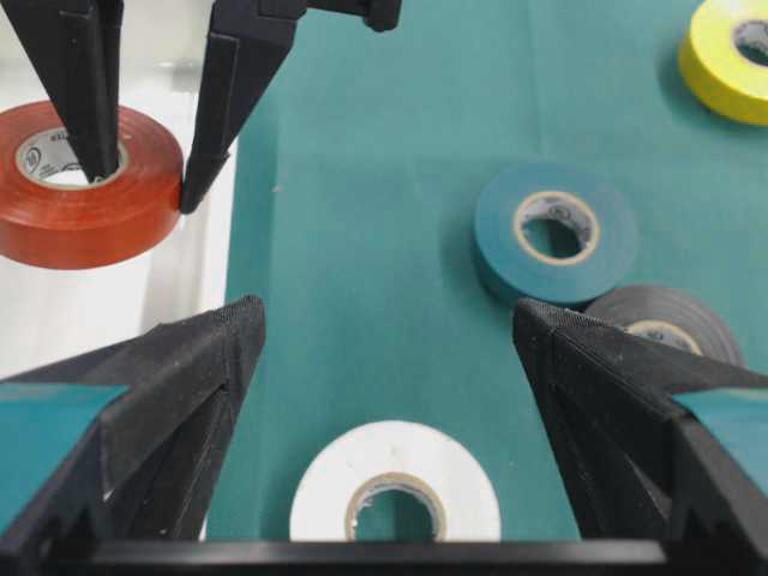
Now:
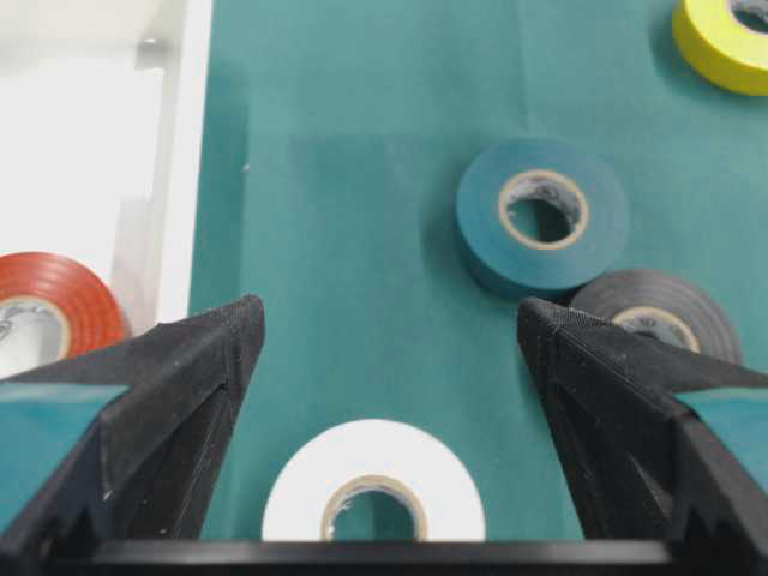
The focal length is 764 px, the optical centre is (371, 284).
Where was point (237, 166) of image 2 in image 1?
[267, 185]
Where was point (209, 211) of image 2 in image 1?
[240, 226]
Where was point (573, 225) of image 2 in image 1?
[584, 242]
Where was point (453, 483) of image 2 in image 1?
[470, 481]
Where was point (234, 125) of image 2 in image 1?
[265, 146]
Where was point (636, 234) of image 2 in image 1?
[644, 253]
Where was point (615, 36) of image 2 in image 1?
[623, 68]
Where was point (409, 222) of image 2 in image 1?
[429, 239]
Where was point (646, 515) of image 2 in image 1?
on the gripper
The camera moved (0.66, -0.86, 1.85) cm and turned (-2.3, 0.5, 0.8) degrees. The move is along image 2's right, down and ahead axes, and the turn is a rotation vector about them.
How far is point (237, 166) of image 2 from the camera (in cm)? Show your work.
In image 1: (267, 185)
Lens distortion: small
Without the rotation = (267, 185) rotated by (2.3, -0.5, -0.8) degrees = (258, 155)
Disparity in x = 258 − 237 = 21 px
Pixels from centre = 258 − 371 = -113 px
Depth = (focal length × move right − pixels from centre × move ahead) ÷ disparity = (764 × 0.66 − (-113) × 1.85) ÷ 21 = (504.24 − (-209.05)) ÷ 21 = 713.29 ÷ 21 = 34.0 cm
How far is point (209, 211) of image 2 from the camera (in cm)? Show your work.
In image 1: (240, 226)
Lens distortion: small
Without the rotation = (240, 226) rotated by (2.3, -0.5, -0.8) degrees = (232, 197)
Disparity in x = 232 − 209 = 23 px
Pixels from centre = 232 − 371 = -139 px
Depth = (focal length × move right − pixels from centre × move ahead) ÷ disparity = (764 × 0.66 − (-139) × 1.85) ÷ 23 = (504.24 − (-257.15)) ÷ 23 = 761.39 ÷ 23 = 33.1 cm
